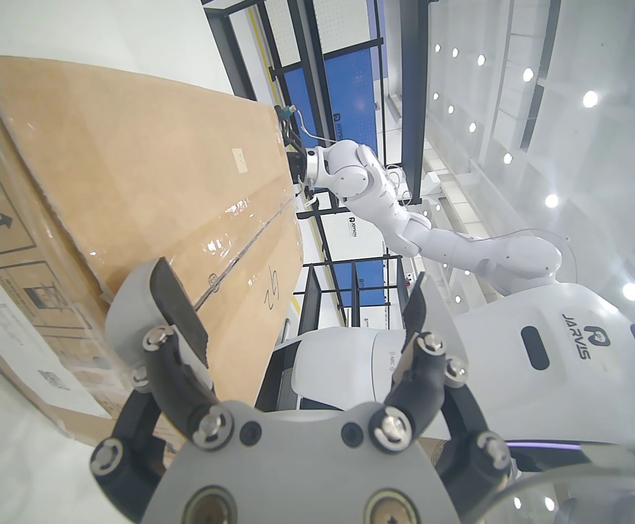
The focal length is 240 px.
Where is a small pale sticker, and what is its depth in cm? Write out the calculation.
Position in the image: (239, 161)
Edges: (236, 148), (243, 172)
Size in pixels = sqrt((243 - 236)**2 + (172 - 148)**2) = 25 px
Physical size ~ 2.1 cm
Distance from the camera = focal length * physical size / size in pixels = 240 * 2.1 / 25 = 20.2 cm
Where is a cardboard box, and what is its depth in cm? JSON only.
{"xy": [124, 163], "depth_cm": 10.2}
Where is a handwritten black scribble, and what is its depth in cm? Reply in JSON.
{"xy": [274, 292], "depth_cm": 26.8}
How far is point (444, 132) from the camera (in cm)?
517.9
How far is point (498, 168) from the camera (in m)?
4.180
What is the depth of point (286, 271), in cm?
32.1
